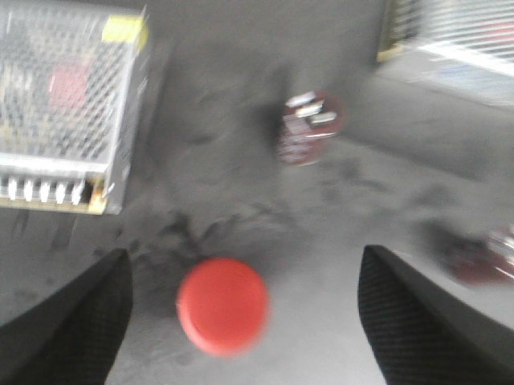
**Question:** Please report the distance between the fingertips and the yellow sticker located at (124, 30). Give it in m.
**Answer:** 0.205 metres

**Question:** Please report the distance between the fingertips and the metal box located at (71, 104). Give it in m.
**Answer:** 0.179 metres

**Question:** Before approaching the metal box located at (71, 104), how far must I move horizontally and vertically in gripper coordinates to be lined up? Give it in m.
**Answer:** left by 0.105 metres, up by 0.023 metres

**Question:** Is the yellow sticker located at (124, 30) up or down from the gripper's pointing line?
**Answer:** up

